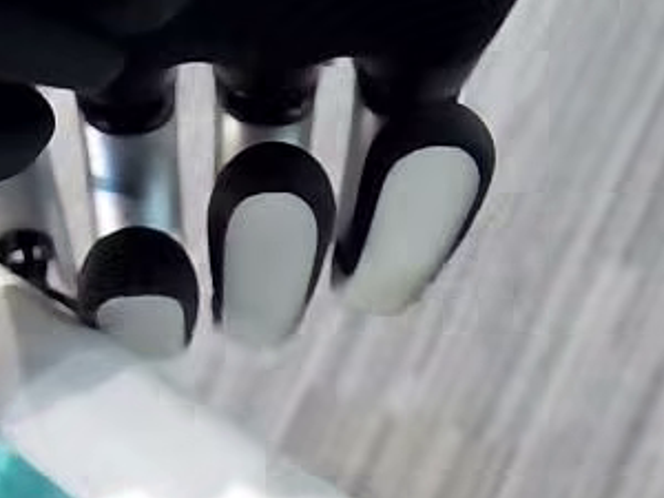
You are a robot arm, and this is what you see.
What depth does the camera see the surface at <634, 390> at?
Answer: 23.4 inches
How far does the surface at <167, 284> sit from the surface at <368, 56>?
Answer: 1.6 inches
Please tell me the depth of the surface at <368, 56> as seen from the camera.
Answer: 3.3 inches
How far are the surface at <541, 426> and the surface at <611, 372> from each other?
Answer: 3.0 inches
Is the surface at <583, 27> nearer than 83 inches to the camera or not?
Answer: yes
